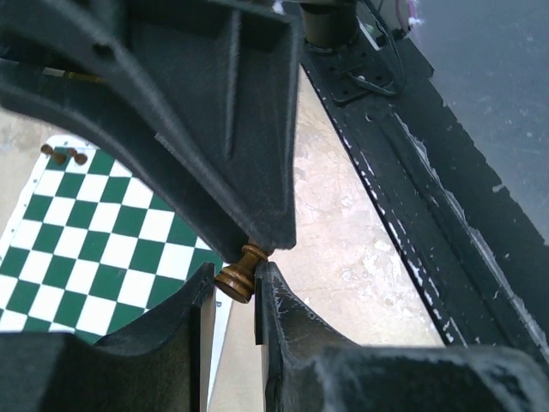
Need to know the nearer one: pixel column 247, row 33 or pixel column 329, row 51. pixel column 247, row 33
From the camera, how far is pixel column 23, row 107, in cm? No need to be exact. around 14 cm
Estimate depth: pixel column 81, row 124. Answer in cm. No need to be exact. around 14 cm
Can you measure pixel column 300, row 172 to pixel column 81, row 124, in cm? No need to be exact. around 29 cm
